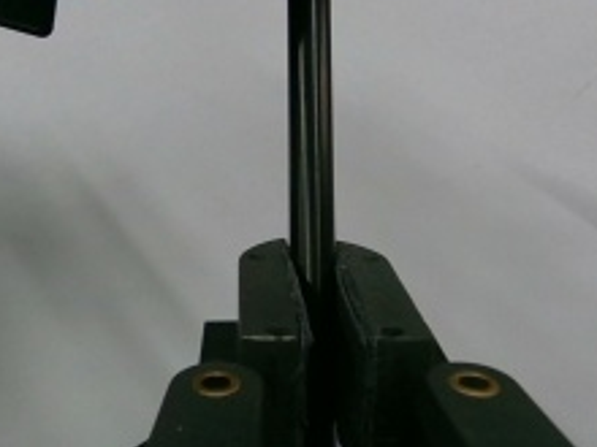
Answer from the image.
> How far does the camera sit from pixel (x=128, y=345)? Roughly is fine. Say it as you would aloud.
One hundred ninety-six millimetres
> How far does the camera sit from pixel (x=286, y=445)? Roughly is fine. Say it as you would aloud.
Seventy-two millimetres
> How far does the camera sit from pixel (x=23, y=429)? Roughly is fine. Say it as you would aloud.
One hundred seventy-three millimetres
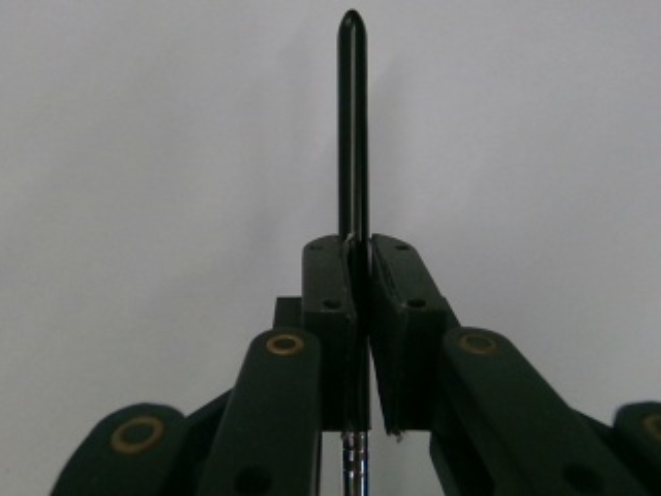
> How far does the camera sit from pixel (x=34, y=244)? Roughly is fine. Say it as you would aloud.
One hundred thirty-six millimetres
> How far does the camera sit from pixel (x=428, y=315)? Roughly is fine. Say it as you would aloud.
Seventy-four millimetres
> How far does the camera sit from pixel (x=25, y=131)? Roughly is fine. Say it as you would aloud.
One hundred forty-two millimetres
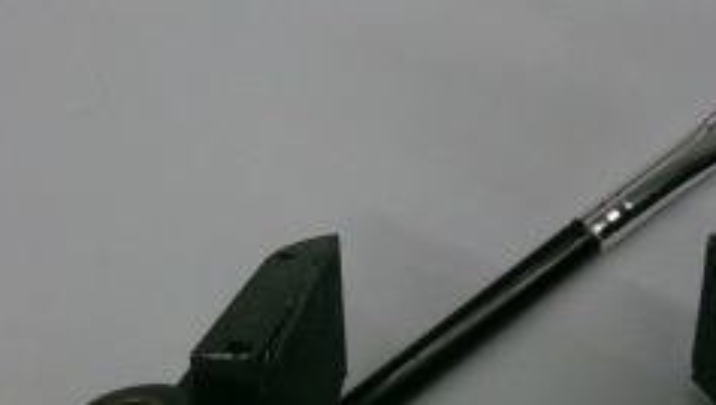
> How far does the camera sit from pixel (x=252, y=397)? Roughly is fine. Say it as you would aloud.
Sixty-seven millimetres
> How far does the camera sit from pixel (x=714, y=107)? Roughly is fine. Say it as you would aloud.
One hundred twenty-four millimetres
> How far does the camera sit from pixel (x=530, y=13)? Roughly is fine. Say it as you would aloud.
One hundred forty-two millimetres
